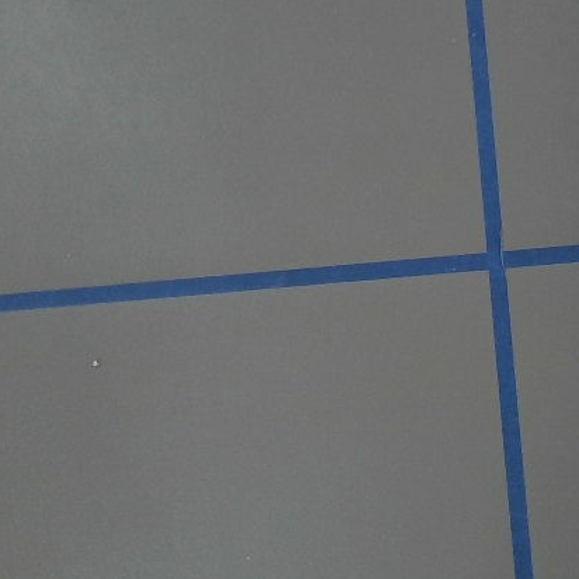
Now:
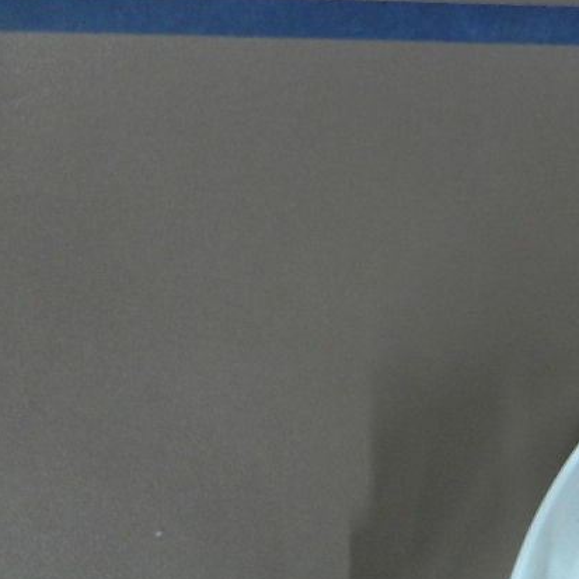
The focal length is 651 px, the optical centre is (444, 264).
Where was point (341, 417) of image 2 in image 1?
out of view
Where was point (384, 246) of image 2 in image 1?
out of view
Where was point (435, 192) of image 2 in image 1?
out of view
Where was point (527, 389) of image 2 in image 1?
out of view
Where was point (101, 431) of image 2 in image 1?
[567, 436]
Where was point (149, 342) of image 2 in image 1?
out of view
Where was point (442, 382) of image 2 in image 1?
out of view
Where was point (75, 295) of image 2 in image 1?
[548, 377]
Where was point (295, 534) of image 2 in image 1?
out of view
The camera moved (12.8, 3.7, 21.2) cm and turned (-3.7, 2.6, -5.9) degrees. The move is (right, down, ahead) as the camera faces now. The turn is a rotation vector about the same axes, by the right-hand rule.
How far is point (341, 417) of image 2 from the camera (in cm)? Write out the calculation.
Same point in image 1: out of view, so can't triangulate
Depth ≈ 16.2 cm
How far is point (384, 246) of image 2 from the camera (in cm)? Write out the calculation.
Same point in image 1: out of view, so can't triangulate
Depth ≈ 16.2 cm
